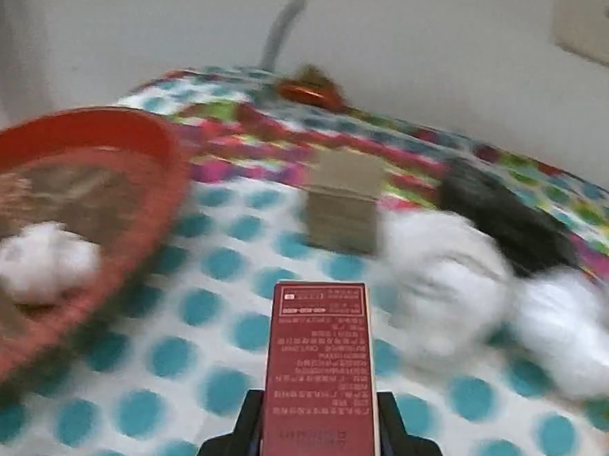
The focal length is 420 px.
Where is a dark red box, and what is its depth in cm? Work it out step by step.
Position in the image: (323, 364)
Opposite edges: (264, 393), (377, 397)
Size in the image = sqrt((377 - 264)^2 + (397 - 393)^2) = 113 px
True size: about 2.9 cm
Distance from the camera = focal length * true size / size in the image = 420 * 2.9 / 113 = 10.8 cm
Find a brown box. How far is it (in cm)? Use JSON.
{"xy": [346, 199], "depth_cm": 22.1}
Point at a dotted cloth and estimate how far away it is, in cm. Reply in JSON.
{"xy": [159, 358], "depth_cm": 19.4}
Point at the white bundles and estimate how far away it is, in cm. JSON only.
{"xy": [452, 278], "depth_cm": 17.3}
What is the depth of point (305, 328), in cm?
11.9
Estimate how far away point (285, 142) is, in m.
0.35
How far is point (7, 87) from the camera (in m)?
0.78
